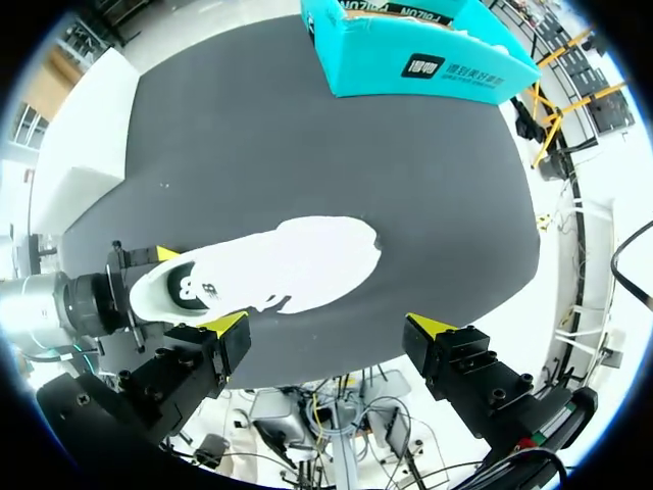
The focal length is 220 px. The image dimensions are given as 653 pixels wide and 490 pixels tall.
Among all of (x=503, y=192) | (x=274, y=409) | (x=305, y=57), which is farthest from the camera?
(x=274, y=409)

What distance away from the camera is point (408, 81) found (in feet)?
0.807

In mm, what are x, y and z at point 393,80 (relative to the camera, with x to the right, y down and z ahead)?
(98, -236, 244)

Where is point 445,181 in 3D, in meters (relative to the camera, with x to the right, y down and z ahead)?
(0.183, -0.091, 0.290)

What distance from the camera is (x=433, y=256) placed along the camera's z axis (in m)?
0.289

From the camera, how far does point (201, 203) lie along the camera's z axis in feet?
0.884

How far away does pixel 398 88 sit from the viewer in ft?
0.876

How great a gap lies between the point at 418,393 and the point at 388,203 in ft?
4.685

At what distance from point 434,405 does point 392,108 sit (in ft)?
5.819

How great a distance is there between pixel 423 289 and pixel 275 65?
0.435 meters

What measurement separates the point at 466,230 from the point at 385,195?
0.150 m

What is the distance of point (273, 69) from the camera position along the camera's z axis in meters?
0.273

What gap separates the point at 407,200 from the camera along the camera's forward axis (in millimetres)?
286

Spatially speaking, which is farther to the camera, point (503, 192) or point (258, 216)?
point (503, 192)

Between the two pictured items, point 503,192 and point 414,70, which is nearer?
point 414,70

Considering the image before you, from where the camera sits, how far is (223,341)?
0.244 ft

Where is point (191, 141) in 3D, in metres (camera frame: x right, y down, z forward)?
(-0.214, -0.156, 0.267)

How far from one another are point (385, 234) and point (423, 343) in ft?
0.696

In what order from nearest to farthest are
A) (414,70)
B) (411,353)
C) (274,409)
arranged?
(411,353)
(414,70)
(274,409)

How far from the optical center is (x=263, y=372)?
0.907ft

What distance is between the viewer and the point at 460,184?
29.2 centimetres

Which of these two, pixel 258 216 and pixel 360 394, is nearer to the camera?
pixel 258 216

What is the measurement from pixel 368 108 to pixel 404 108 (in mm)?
62
